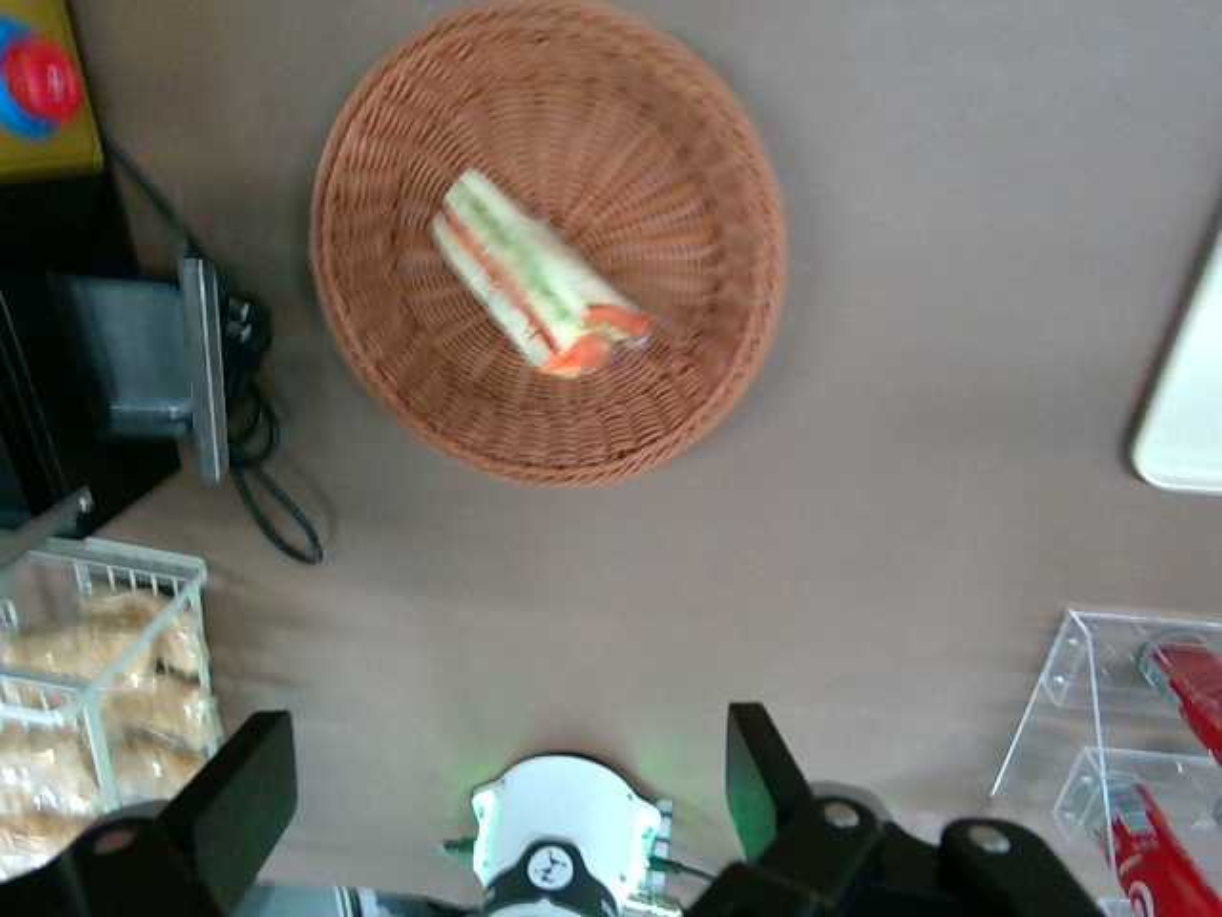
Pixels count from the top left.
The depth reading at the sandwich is 16.1 in.
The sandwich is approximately 2.3 in in width.
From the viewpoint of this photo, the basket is 18.4 in away.
